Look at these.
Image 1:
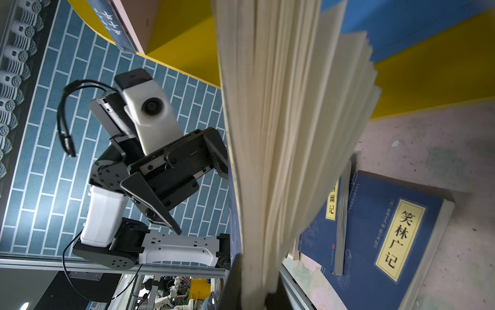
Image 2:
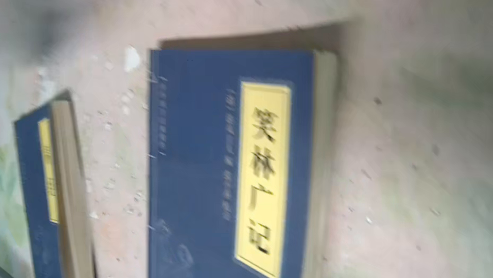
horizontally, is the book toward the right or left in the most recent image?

left

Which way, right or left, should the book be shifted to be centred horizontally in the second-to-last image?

left

